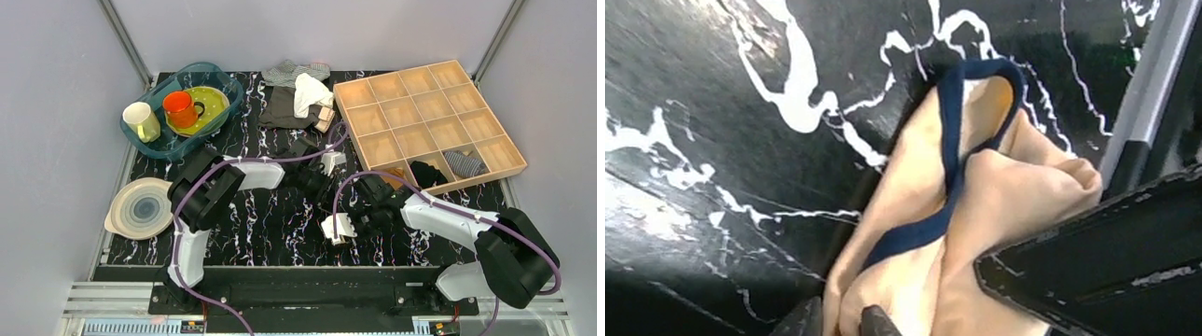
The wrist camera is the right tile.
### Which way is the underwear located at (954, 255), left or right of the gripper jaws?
right

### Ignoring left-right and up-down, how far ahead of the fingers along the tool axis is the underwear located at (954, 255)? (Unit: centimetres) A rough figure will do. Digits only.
3

